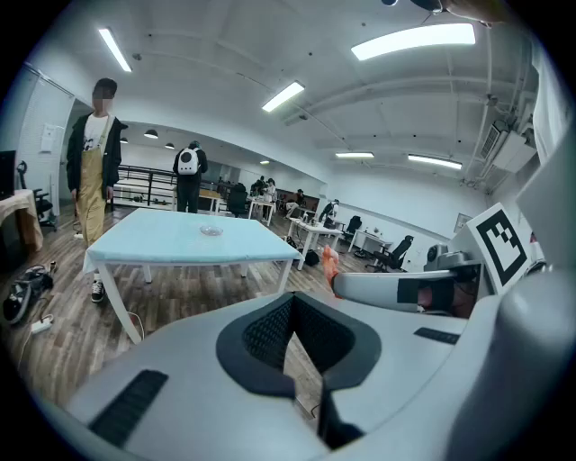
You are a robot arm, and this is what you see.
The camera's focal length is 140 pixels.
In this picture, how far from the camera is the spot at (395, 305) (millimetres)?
80 mm
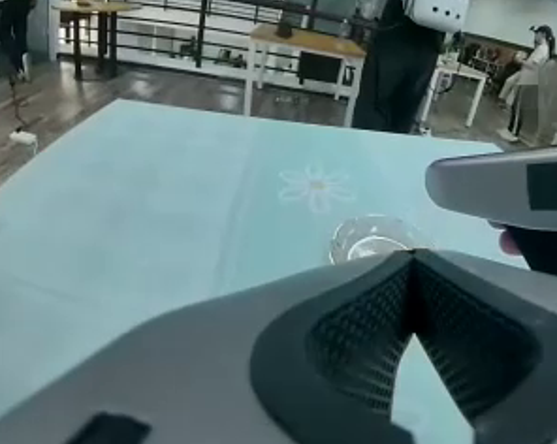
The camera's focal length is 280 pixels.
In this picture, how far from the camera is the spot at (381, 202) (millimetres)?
520 mm
